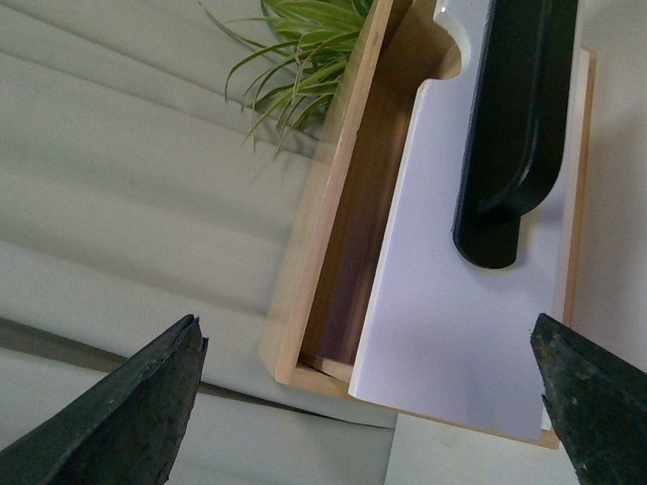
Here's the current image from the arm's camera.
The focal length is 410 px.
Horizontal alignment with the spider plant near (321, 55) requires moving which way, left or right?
left
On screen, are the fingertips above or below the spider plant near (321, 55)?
below
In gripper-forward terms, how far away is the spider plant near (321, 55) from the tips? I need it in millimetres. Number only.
435
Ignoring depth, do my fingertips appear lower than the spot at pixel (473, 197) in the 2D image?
yes
